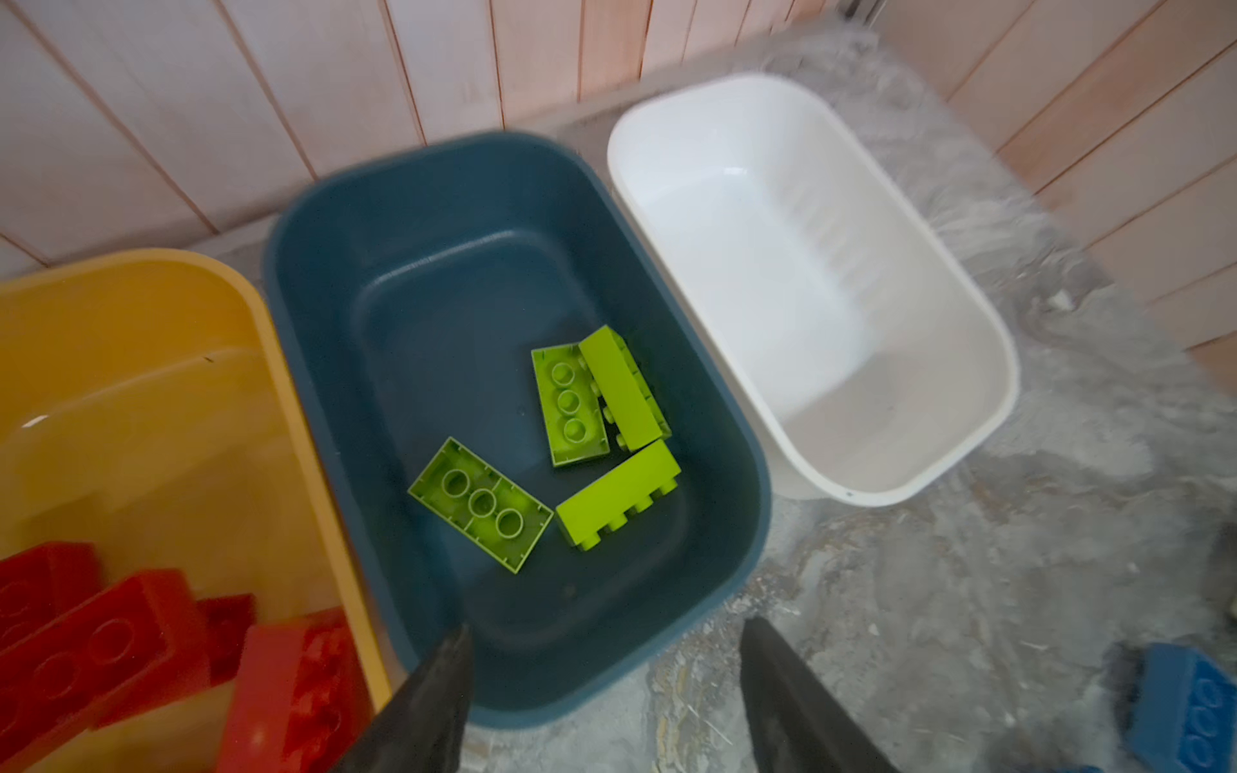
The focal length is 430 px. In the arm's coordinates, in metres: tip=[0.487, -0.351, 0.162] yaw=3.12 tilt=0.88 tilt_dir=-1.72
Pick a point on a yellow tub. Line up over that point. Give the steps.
Yellow tub: pixel (134, 321)
Going straight down, the gripper lands at: (567, 613)
Gap right in the picture ≈ -0.201 m
Gap up in the picture ≈ 0.116 m
Picture right, in the arm's axes = (cos(yaw), sin(yaw)) = (cos(3.12), sin(3.12)) = (-1.000, 0.022)
Picture up, in the arm's axes = (-sin(yaw), cos(yaw)) = (-0.022, -1.000)
Move = gap right * picture right + gap up * picture up = -0.201 * (-1.000, 0.022) + 0.116 * (-0.022, -1.000) = (0.198, -0.120) m
Target = tip + move = (0.487, -0.351) + (0.198, -0.120) = (0.685, -0.471) m
Distance to move = sqrt(0.198^2 + (-0.120)^2) = 0.232 m
Lined up already (within 0.02 m)? 0.232 >= 0.02, so no
